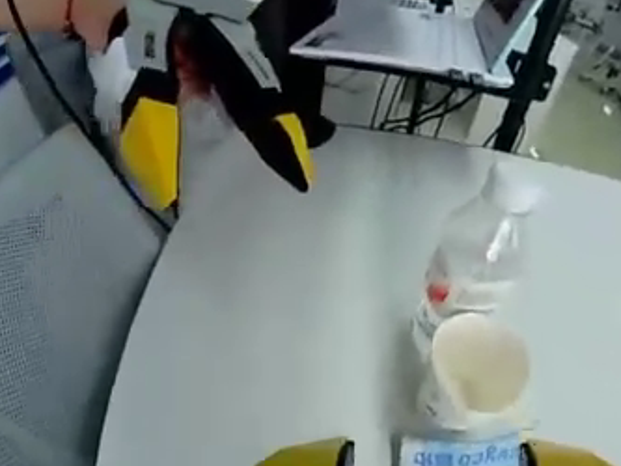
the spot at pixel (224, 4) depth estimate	21.5 cm
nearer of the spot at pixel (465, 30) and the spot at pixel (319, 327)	The spot at pixel (319, 327)
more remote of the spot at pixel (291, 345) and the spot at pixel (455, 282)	The spot at pixel (291, 345)
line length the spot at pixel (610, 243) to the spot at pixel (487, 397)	37.9 cm
